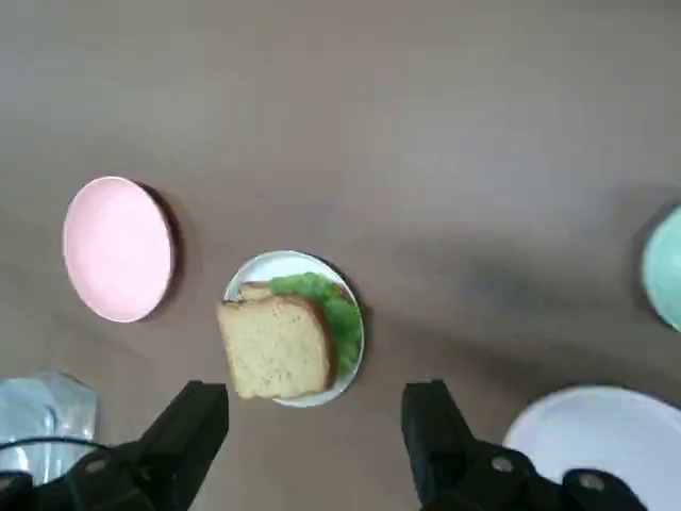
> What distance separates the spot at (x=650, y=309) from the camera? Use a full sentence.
The z-distance from the camera to the spot at (x=650, y=309) is 36.4 cm.
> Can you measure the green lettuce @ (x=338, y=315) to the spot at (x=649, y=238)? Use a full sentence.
A straight line from the green lettuce @ (x=338, y=315) to the spot at (x=649, y=238) would be 29.4 cm long.
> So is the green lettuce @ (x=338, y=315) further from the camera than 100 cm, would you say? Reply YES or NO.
NO
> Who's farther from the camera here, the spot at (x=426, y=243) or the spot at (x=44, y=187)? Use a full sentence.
Of the two, the spot at (x=426, y=243) and the spot at (x=44, y=187), the farther is the spot at (x=44, y=187).
